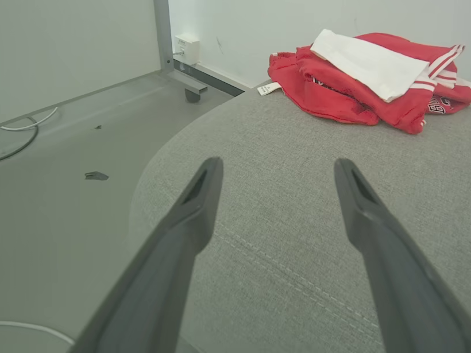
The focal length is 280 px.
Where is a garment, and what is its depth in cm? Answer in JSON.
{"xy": [371, 78], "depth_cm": 32.7}
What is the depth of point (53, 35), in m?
0.691
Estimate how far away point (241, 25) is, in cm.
90.5
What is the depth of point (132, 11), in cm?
82.8
